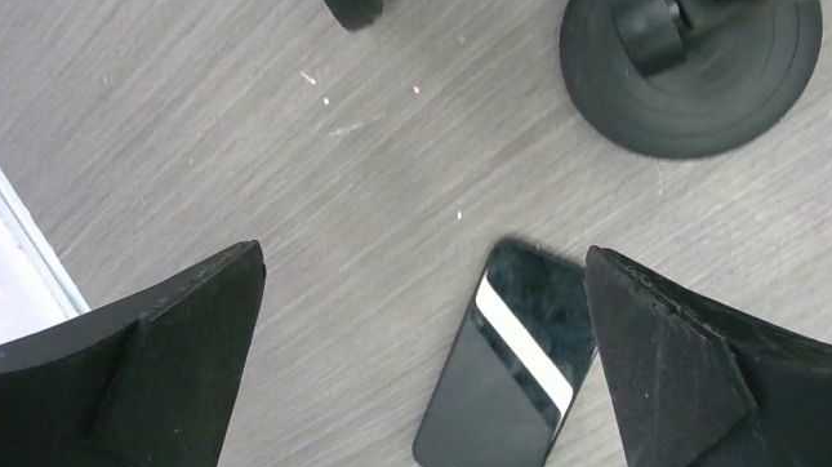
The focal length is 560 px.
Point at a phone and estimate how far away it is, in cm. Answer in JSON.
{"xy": [521, 355], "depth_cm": 30.2}
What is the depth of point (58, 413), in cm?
6.7
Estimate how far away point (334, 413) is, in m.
0.351
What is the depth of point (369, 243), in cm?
33.0
